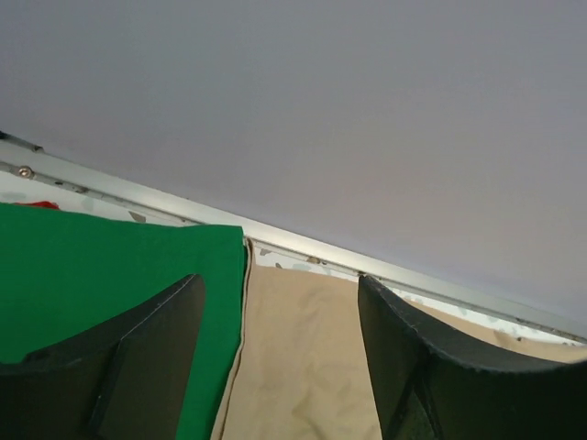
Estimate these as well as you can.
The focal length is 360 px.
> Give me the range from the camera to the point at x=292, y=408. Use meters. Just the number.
0.327
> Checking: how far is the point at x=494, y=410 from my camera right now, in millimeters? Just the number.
52
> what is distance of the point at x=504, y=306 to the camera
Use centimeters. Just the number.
46.3
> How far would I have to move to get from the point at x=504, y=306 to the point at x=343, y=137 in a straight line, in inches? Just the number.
14.0
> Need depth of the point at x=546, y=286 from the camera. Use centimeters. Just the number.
42.8
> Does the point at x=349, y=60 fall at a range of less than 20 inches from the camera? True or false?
True
